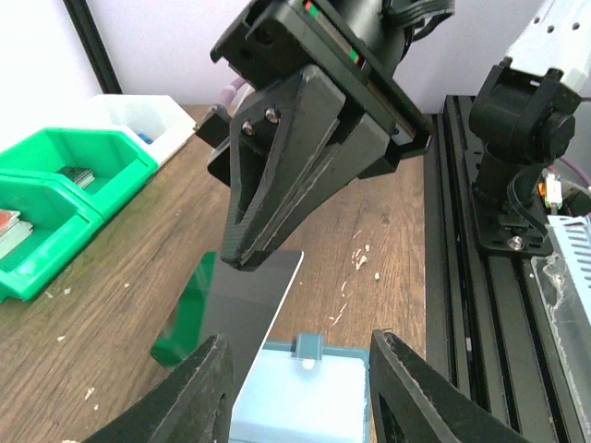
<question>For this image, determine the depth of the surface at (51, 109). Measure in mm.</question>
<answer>708 mm.</answer>
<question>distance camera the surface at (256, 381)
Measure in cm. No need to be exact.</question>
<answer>28 cm.</answer>
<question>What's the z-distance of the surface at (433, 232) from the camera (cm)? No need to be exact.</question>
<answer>41 cm.</answer>
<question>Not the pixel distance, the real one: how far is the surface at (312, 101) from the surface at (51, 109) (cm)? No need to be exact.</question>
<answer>78 cm.</answer>
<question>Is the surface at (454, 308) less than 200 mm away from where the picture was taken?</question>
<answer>No.</answer>
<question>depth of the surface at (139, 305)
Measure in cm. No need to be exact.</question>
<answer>37 cm.</answer>
